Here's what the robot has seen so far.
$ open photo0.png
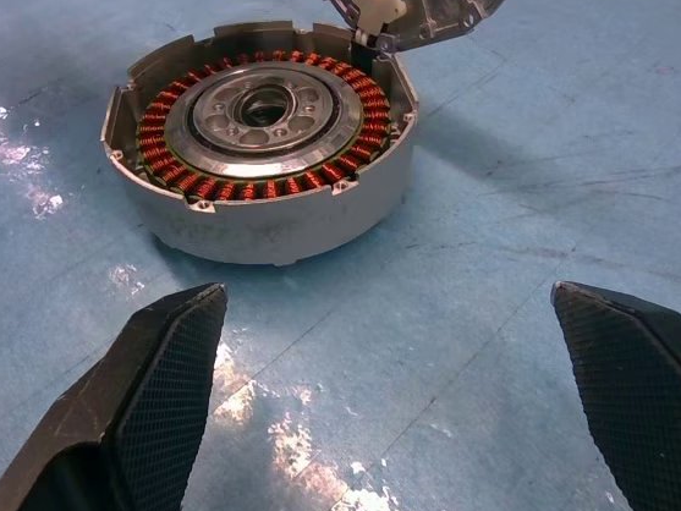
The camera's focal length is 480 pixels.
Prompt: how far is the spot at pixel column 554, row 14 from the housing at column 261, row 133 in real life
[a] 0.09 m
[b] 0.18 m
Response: [b]

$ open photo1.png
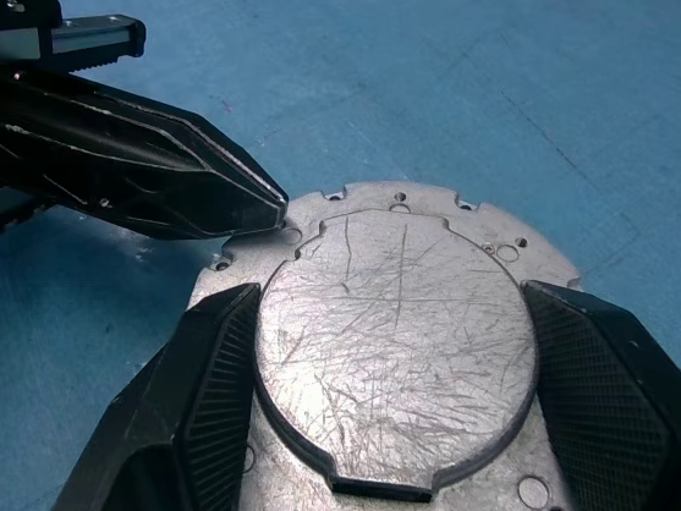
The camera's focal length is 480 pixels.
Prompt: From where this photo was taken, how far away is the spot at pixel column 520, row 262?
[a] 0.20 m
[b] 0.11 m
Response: [b]

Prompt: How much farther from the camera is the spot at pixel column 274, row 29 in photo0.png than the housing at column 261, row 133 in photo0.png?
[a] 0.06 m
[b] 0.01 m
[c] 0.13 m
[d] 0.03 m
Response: [d]

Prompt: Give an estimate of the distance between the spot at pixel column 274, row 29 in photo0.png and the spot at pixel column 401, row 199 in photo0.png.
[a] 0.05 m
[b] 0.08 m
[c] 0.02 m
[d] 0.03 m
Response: [b]

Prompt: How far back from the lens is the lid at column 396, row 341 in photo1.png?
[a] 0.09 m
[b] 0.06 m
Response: [a]

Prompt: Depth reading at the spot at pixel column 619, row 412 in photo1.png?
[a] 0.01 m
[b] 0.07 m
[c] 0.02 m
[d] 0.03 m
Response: [b]

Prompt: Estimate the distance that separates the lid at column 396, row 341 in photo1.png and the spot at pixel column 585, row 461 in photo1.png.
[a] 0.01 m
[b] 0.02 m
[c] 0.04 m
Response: [c]

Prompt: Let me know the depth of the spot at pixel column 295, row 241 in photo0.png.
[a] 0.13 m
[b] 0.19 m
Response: [a]

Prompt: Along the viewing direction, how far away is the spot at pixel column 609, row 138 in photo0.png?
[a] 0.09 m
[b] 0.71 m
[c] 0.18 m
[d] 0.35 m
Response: [c]

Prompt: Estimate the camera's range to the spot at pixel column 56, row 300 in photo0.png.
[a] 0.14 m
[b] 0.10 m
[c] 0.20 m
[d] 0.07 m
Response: [a]

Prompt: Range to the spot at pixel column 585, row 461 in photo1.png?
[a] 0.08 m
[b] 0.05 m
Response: [a]

